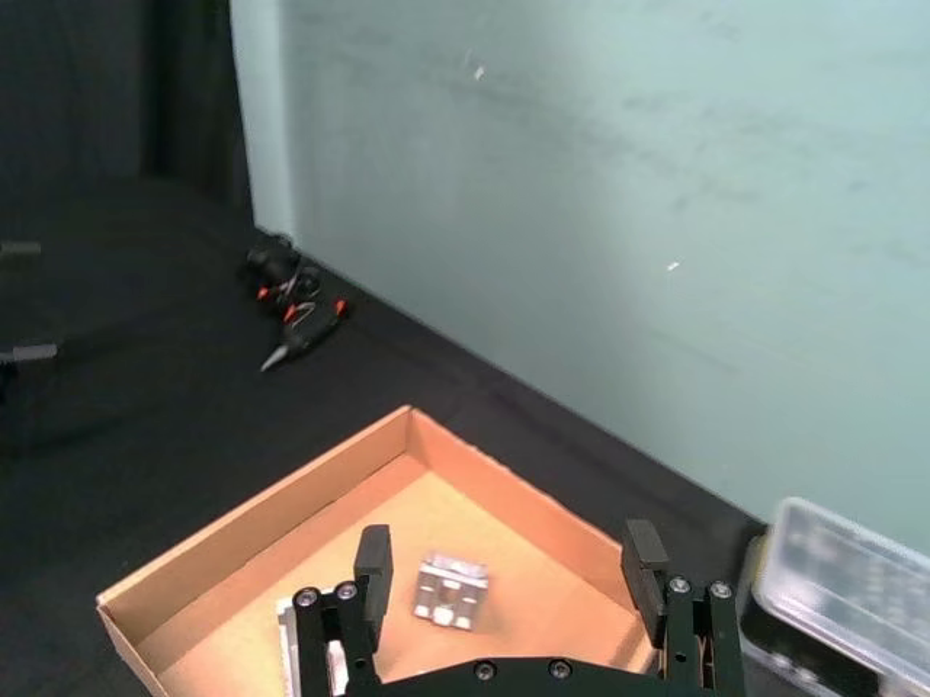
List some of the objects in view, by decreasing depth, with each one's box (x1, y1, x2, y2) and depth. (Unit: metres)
black soldering tool: [260, 299, 347, 372], 0.482 m
small clear plastic box: [754, 498, 930, 694], 0.301 m
cardboard box: [97, 408, 652, 697], 0.286 m

